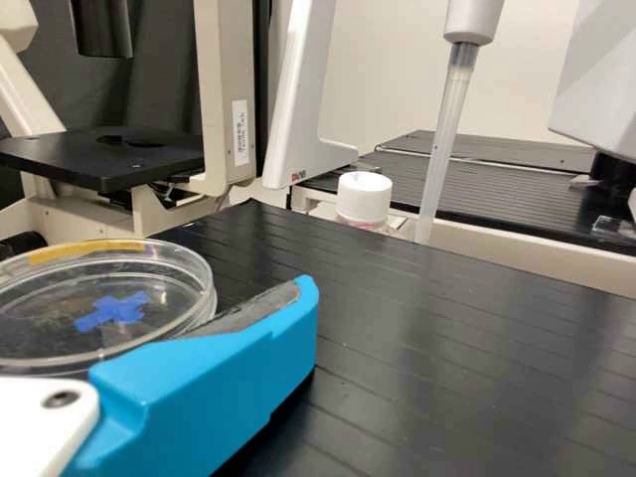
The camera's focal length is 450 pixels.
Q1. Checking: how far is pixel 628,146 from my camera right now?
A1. That's 34.1 cm.

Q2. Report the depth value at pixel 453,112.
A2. Looks like 29.4 cm.

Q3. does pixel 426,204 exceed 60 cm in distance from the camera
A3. no

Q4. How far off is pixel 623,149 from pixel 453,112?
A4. 15.6 cm or so.

